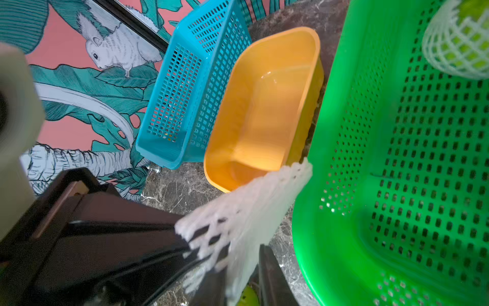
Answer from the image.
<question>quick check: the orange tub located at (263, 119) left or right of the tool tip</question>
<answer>right</answer>
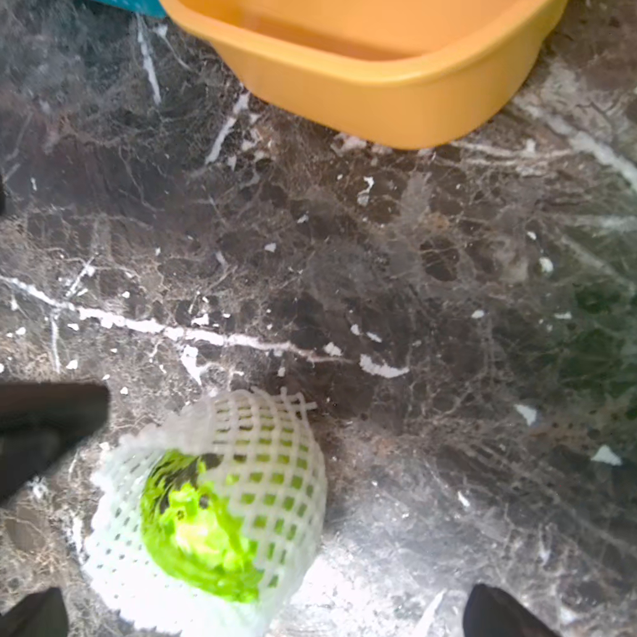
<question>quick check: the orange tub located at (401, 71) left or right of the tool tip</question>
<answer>right</answer>
